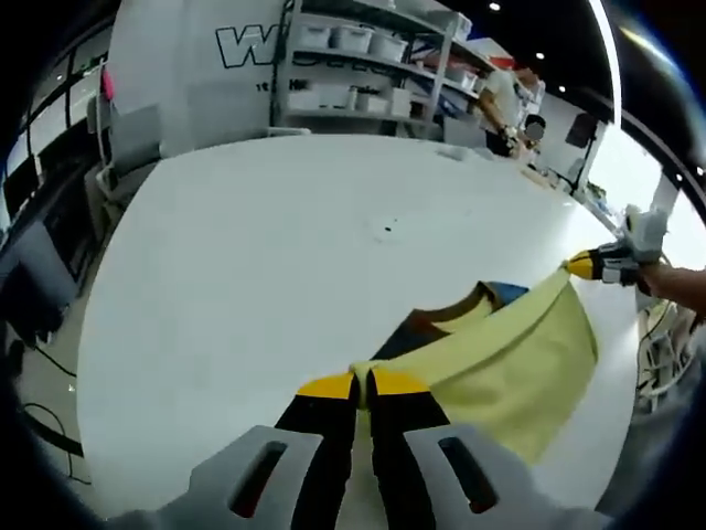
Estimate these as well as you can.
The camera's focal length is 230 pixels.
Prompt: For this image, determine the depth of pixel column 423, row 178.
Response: 0.557 m

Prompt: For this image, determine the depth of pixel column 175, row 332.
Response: 0.180 m

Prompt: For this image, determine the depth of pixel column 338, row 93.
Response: 1.711 m

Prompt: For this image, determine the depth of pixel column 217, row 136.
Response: 0.943 m

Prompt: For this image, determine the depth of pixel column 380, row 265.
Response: 0.295 m

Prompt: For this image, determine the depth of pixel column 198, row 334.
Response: 0.186 m

